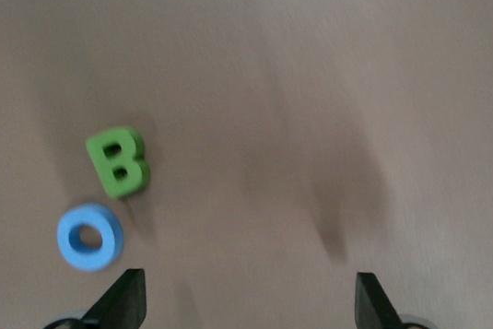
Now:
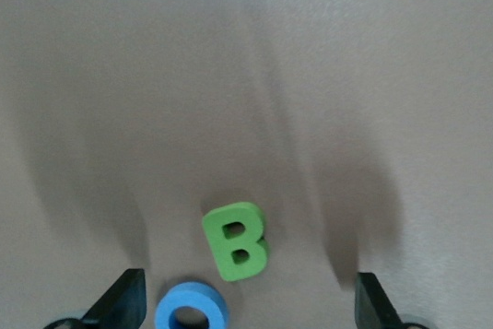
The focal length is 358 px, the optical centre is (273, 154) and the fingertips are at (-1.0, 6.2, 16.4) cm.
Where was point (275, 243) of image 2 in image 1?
[159, 165]
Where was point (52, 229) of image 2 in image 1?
out of view
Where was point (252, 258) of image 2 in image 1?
[130, 175]
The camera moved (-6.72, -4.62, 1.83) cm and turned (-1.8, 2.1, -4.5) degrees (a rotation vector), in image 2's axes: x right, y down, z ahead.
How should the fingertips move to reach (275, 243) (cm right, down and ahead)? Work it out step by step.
In image 1: (159, 165)
Lens distortion: small
Without the rotation = (159, 165) rotated by (1.8, -2.1, 4.5) degrees = (144, 144)
Parallax in x = 144 − 275 = -131 px
Pixels from centre = 144 − 273 = -129 px
Depth = (focal length × move right − pixels from centre × move ahead) / parallax = (358 × (-6.72) − (-129) × 1.83) / (-131) = (-2405.76 − (-236.07)) / (-131) = -2169.69 / (-131) = 16.6 cm
Right of the camera = (x − centre x) × depth / focal length = (275 − 273) × 16.6 / 358 = 0.1 cm
Down from the camera = (y − centre y) × depth / focal length = (243 − 154) × 16.6 / 358 = 4.1 cm
From the fingertips = (right, down, depth) − fingertips = (0.1, 4.1, 16.6) − (-1.0, 6.2, 16.4) = (1.1, -2.1, 0.2) cm
Would closing now pinch that exact spot? no
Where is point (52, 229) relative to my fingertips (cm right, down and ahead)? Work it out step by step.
In image 1: out of view, so can't triangulate
Estimated depth ≈ 16.7 cm
Right of the camera = (x − centre x) × depth / focal length = (52 − 273) × 16.7 / 358 = -10.3 cm
Down from the camera = (y − centre y) × depth / focal length = (229 − 154) × 16.7 / 358 = 3.5 cm
From the fingertips = (right, down, depth) − fingertips = (-10.3, 3.5, 16.7) − (-1.0, 6.2, 16.4) = (-9.3, -2.7, 0.3) cm
Would closing now pinch that exact spot? no
